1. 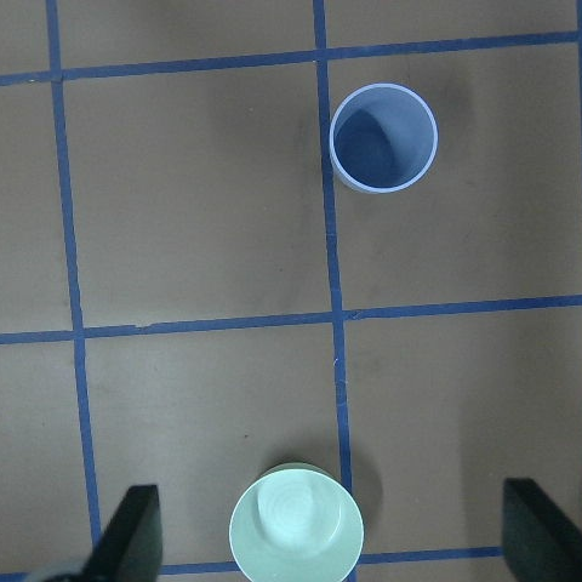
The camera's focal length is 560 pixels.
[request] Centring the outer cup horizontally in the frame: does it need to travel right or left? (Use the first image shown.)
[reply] Left
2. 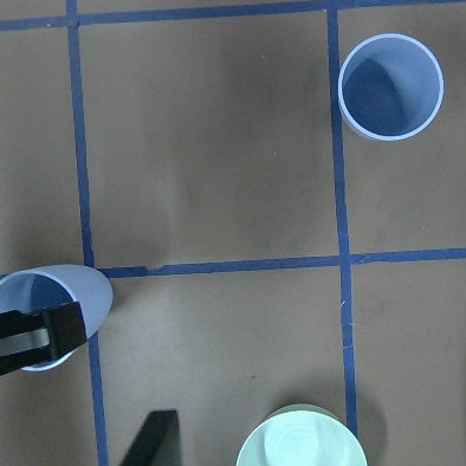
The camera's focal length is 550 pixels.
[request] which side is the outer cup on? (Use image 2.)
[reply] Right
